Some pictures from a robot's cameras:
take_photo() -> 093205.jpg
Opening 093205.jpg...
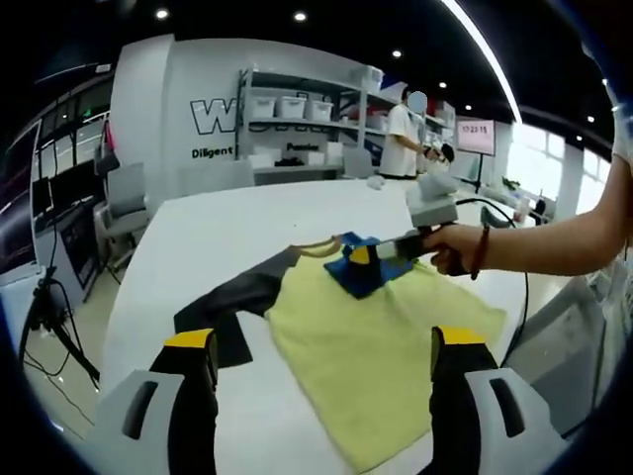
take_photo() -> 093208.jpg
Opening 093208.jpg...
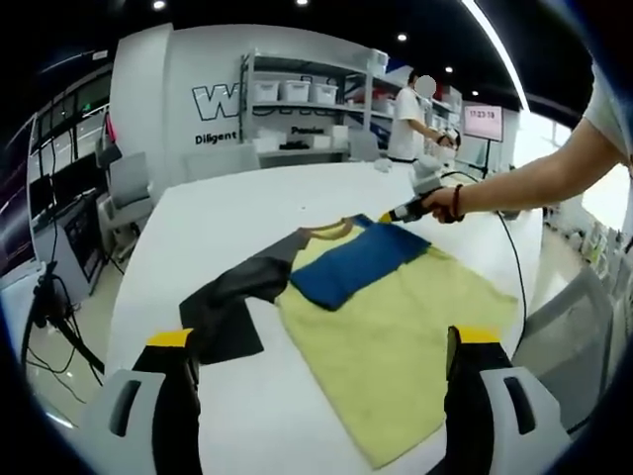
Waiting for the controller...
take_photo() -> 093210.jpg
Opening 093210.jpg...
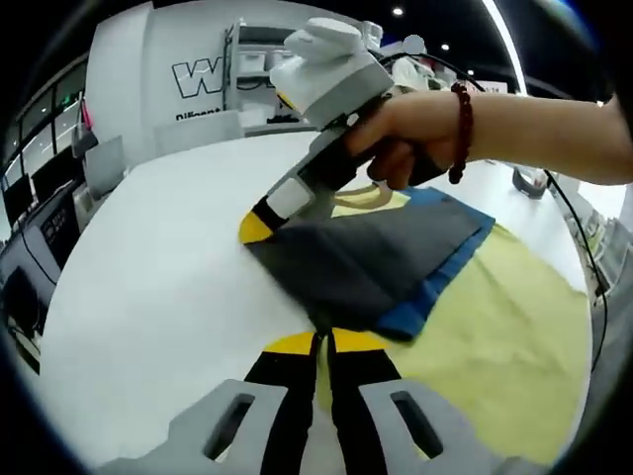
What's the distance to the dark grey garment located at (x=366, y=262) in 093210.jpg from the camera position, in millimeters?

The distance from the camera to the dark grey garment located at (x=366, y=262) in 093210.jpg is 171 mm.

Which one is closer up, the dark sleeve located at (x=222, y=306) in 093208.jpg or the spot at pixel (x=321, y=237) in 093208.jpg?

Weighing the dark sleeve located at (x=222, y=306) in 093208.jpg against the spot at pixel (x=321, y=237) in 093208.jpg for camera distance, the nearer is the dark sleeve located at (x=222, y=306) in 093208.jpg.

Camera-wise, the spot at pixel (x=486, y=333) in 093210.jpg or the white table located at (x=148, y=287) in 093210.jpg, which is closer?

In the depth comparison of the spot at pixel (x=486, y=333) in 093210.jpg and the white table located at (x=148, y=287) in 093210.jpg, the closer one is the spot at pixel (x=486, y=333) in 093210.jpg.

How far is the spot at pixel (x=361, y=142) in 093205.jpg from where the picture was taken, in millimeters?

The depth of the spot at pixel (x=361, y=142) in 093205.jpg is 2548 mm.

